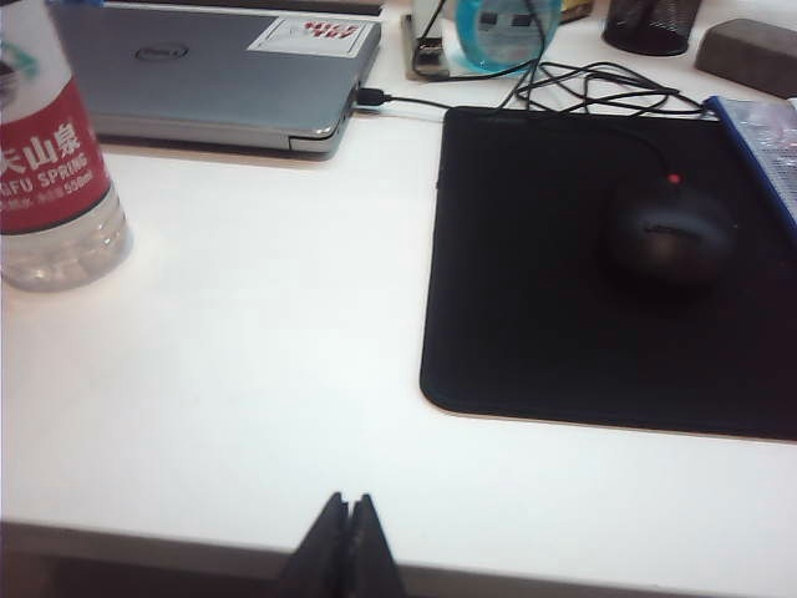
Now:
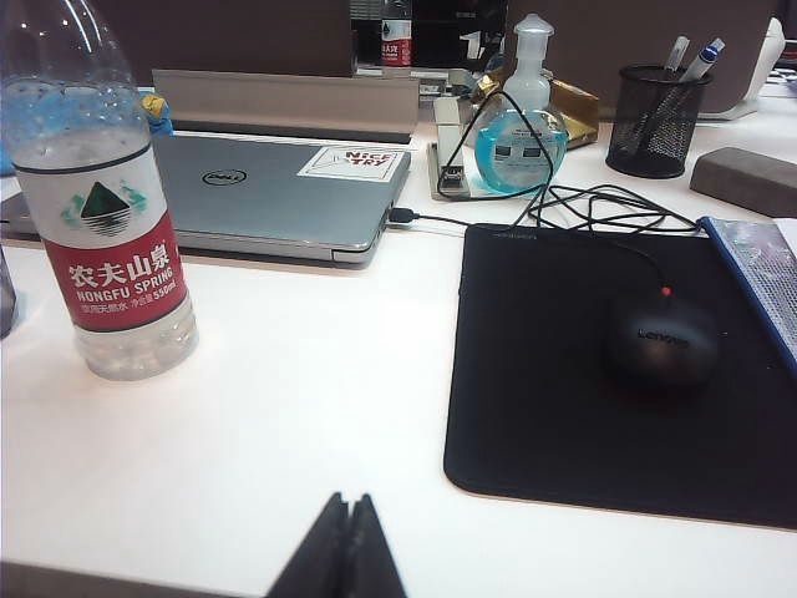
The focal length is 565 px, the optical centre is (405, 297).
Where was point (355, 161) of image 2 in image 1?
[316, 33]
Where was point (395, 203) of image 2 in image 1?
[363, 83]
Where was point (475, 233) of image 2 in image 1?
[455, 117]
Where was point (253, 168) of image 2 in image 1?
[196, 42]
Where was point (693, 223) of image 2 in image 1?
[698, 105]
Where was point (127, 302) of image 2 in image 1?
[32, 197]
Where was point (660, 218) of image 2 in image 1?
[663, 98]
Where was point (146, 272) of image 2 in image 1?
[50, 159]
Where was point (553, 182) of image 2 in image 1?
[544, 59]
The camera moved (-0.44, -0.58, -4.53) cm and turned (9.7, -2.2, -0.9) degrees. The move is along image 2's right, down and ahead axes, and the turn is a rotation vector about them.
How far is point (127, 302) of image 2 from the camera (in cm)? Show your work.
Match in image 1: (32, 197)
Lens distortion: small
With the camera's turn undone = (32, 197) rotated by (-9.7, 2.2, 0.9) degrees = (69, 289)
Parallax in x = 69 - 127 = -58 px
Pixels from centre = 69 - 405 = -336 px
Depth = (focal length * move right - pixels from centre * move ahead) / parallax = (565 * (-0.44) - (-336) * (-4.53)) / (-58) = (-248.6 - 1522.08) / (-58) = -1770.68 / (-58) = 30.5 cm
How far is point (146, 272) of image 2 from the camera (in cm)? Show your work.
Match in image 1: (50, 159)
Lens distortion: small
With the camera's turn undone = (50, 159) rotated by (-9.7, 2.2, 0.9) degrees = (90, 254)
Parallax in x = 90 - 146 = -56 px
Pixels from centre = 90 - 405 = -315 px
Depth = (focal length * move right - pixels from centre * move ahead) / parallax = (565 * (-0.44) - (-315) * (-4.53)) / (-56) = (-248.6 - 1426.95) / (-56) = -1675.55 / (-56) = 29.9 cm
